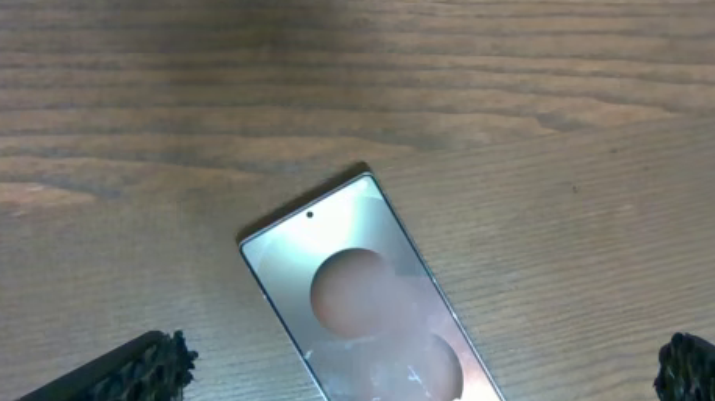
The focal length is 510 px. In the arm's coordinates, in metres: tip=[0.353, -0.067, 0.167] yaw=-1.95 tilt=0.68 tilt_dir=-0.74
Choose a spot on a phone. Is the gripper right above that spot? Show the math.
Phone: at (348, 284)
Where the gripper would land: (329, 307)
Error right in the picture ≈ 0.009 m
Error up in the picture ≈ 0.011 m
Picture right, in the arm's axes = (cos(yaw), sin(yaw)) = (cos(-1.95), sin(-1.95)) = (-0.370, -0.929)
Picture up, in the arm's axes = (-sin(yaw), cos(yaw)) = (0.929, -0.370)
Move = error right · picture right + error up · picture up = 0.009 · (-0.370, -0.929) + 0.011 · (0.929, -0.370) = (0.007, -0.012) m
Target = tip + move = (0.353, -0.067) + (0.007, -0.012) = (0.360, -0.079) m
Length of the move = √(0.007² + (-0.012)²) = 0.014 m
Lined up (within 0.02 m)? 0.014 < 0.02, so yes
